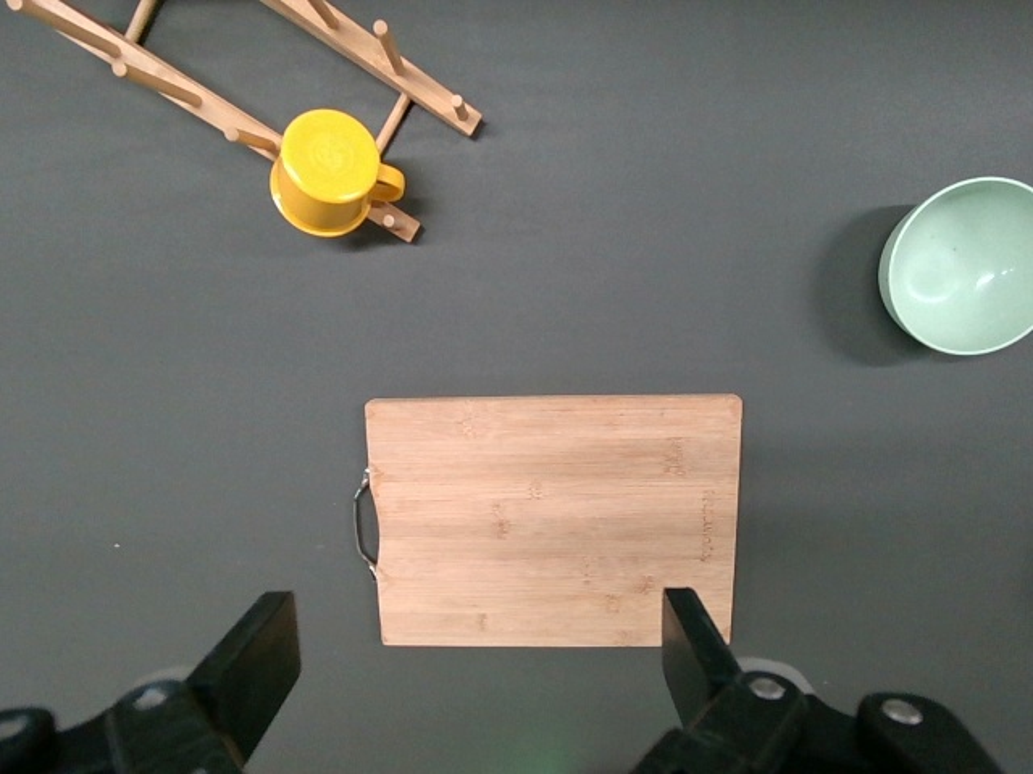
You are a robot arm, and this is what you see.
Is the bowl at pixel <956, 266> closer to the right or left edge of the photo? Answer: Right
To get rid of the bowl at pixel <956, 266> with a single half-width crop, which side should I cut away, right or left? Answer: Right
